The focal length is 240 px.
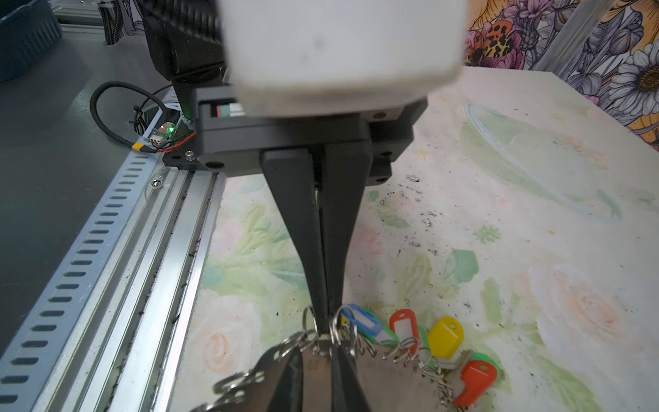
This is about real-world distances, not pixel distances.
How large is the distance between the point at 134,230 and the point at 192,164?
0.097m

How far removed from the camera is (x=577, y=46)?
62.7cm

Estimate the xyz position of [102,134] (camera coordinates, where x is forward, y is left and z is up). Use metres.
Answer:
(0.321, 0.313, 0.092)

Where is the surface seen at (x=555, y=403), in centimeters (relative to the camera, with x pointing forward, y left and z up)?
(19.0, -17.6, -14.5)

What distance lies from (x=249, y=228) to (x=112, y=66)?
0.439m

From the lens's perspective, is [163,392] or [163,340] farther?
[163,340]

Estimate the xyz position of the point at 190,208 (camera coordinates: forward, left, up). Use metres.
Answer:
(0.268, 0.160, -0.003)

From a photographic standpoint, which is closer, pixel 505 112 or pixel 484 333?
pixel 484 333

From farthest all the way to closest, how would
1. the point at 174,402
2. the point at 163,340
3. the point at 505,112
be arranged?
the point at 505,112
the point at 163,340
the point at 174,402

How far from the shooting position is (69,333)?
6.95 inches

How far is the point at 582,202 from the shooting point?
0.346 metres

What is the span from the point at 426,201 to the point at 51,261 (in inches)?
15.68

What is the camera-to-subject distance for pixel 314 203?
10.2 centimetres

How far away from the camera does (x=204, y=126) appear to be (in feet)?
0.318

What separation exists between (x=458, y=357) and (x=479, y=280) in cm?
8.3

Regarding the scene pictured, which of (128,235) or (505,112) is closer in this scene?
(128,235)

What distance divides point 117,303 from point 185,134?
0.685 feet

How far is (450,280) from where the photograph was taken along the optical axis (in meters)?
0.246

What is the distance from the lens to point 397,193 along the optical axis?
31.5 cm

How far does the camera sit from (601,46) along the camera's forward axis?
0.591m

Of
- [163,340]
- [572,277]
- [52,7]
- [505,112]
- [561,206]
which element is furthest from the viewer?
[52,7]

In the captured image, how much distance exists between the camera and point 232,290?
21.3 centimetres

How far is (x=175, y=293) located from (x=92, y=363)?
0.069 m
